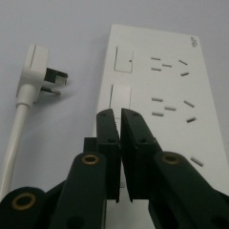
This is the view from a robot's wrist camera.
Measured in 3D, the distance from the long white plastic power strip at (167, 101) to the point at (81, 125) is sixty-seven millimetres.
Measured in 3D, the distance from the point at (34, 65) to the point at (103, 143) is ninety-six millimetres.
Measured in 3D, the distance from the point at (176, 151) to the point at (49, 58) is one hundred forty-one millimetres.
